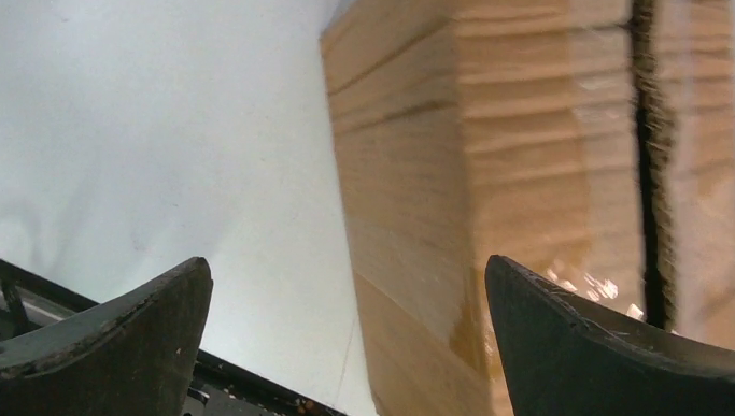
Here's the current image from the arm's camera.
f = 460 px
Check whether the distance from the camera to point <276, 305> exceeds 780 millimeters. No
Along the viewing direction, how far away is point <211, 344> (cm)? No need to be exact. Around 34 centimeters.
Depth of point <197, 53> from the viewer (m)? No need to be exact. The camera is 0.32 meters from point <197, 53>.
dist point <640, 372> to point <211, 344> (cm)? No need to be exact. Best guess: 32 centimeters.
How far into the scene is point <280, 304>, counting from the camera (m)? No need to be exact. Point <280, 304> sits about 0.36 meters away.
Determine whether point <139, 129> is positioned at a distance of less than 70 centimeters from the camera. Yes
